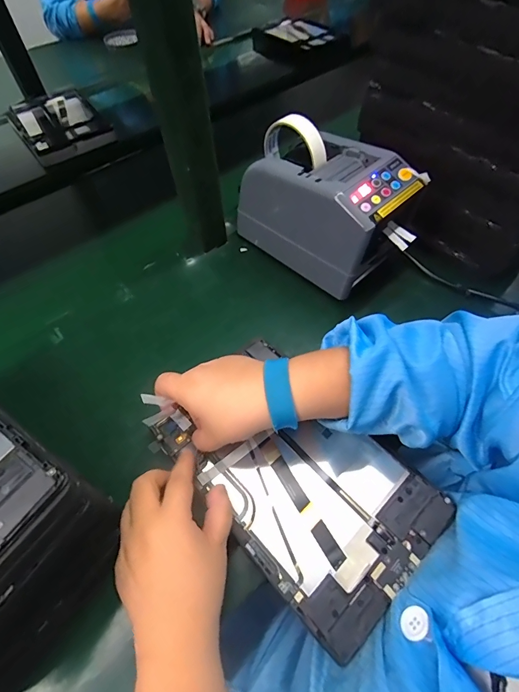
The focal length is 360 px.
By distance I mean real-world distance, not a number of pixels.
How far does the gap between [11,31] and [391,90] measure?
0.84m

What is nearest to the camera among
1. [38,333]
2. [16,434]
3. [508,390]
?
[16,434]

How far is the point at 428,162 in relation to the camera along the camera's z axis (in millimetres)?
428

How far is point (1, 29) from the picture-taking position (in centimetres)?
74.8

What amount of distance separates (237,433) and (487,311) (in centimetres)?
36.2

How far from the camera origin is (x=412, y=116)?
414mm

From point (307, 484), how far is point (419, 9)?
0.47 m

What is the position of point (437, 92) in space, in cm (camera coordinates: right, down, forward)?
(19.0, -27.0, 38.8)

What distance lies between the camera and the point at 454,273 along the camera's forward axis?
1.608ft

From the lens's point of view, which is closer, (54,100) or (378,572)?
(378,572)

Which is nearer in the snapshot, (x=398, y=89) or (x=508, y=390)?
(x=508, y=390)

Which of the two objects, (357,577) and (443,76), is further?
(443,76)

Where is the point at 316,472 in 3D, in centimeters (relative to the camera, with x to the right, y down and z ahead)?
(5.0, 11.2, 32.1)

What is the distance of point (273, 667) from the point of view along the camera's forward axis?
0.35 m

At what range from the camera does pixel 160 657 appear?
0.23 meters

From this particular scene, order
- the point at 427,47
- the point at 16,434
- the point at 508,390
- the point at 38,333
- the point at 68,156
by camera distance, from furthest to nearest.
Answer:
the point at 68,156 → the point at 38,333 → the point at 427,47 → the point at 508,390 → the point at 16,434

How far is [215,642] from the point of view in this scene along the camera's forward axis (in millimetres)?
242

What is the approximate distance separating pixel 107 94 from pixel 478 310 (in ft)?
4.51

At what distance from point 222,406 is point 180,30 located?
1.081ft

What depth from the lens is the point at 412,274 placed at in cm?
48.1

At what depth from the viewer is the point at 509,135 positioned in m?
0.36

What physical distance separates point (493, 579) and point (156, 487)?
231 millimetres

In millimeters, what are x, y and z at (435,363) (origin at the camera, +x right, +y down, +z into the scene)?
(133, 13, 274)
